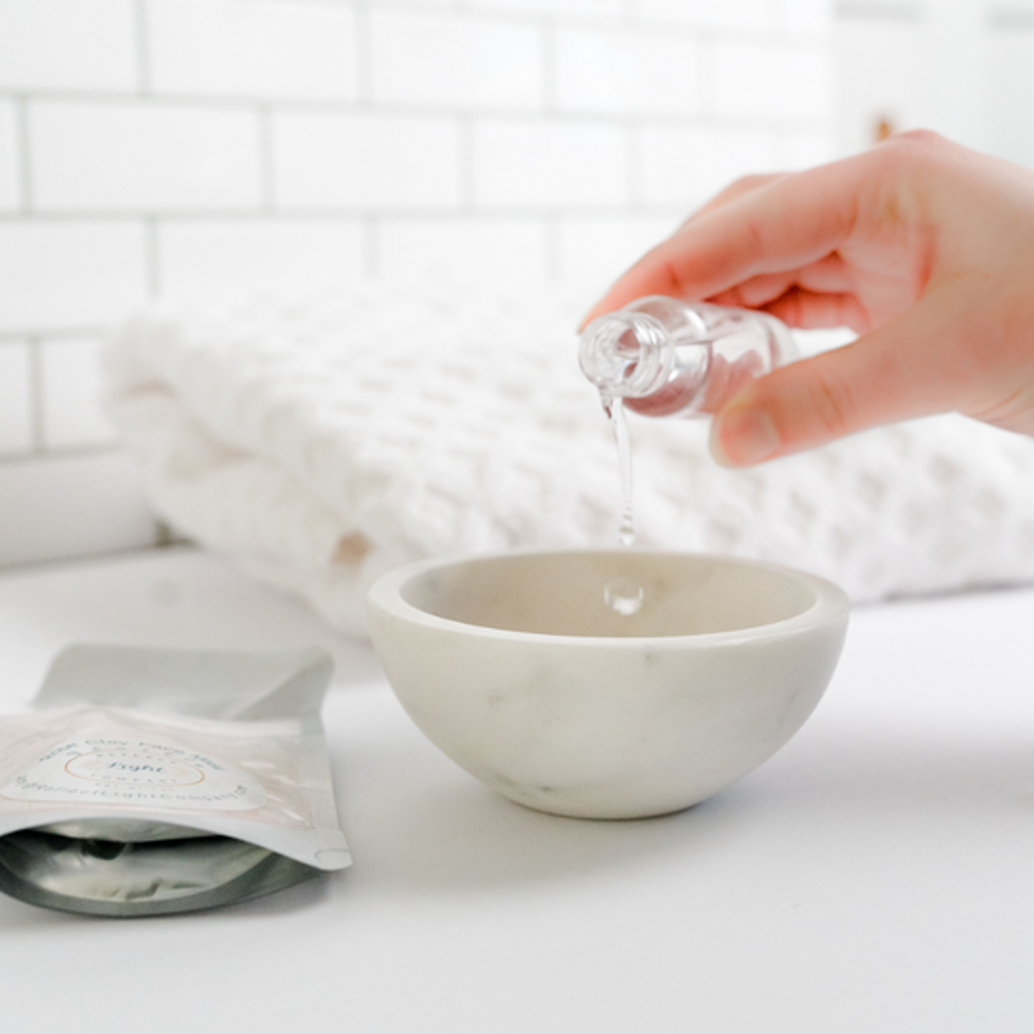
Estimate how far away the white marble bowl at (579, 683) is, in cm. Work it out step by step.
Edges: (371, 642), (844, 642)
True span: about 15.1 cm
Span in the image = 844 - 371 = 473 px
Focal length: about 1230 px
Distance from the camera = focal length * true span / span in the image = 1230 * 15.1 / 473 = 39.3 cm
